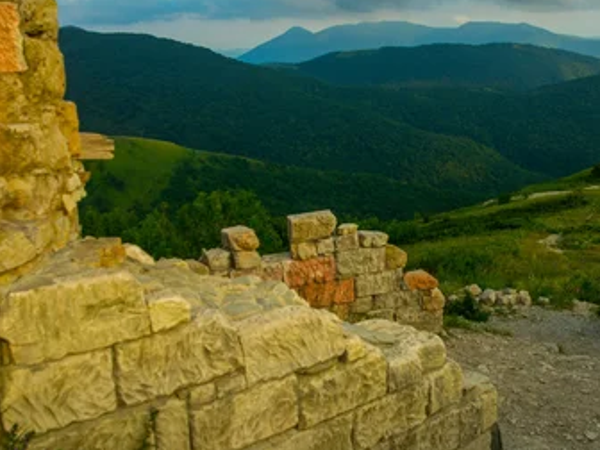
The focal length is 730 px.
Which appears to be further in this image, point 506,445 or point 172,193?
point 172,193

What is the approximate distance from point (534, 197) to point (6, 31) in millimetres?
38495

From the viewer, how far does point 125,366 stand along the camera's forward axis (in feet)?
15.4

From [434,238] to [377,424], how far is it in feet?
88.5

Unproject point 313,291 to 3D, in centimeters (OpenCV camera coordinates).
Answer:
(24, 115, 1244)

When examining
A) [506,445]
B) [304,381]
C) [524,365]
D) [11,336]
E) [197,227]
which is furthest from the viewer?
[197,227]

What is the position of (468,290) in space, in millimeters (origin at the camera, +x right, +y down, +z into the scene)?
(3841, 1486, 16212)

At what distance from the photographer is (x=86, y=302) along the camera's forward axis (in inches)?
180

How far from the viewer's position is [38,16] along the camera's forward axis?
513 cm

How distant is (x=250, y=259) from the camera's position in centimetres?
1187

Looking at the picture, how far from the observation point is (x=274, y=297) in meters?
5.92

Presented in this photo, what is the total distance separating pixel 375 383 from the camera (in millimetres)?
5748

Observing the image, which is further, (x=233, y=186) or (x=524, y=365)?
(x=233, y=186)

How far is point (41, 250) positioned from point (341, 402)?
2394 millimetres

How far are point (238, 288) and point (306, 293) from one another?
620cm

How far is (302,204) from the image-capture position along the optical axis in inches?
2562

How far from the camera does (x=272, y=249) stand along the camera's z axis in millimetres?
22606

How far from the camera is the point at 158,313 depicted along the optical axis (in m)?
4.78

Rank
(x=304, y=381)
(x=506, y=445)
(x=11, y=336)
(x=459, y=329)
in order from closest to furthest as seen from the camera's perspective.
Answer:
1. (x=11, y=336)
2. (x=304, y=381)
3. (x=506, y=445)
4. (x=459, y=329)

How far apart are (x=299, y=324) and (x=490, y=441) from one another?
107 inches

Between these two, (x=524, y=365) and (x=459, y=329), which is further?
(x=459, y=329)

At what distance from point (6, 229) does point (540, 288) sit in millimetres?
14673

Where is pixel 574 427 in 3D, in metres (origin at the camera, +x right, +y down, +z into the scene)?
(3.38, 2.51, 8.59)
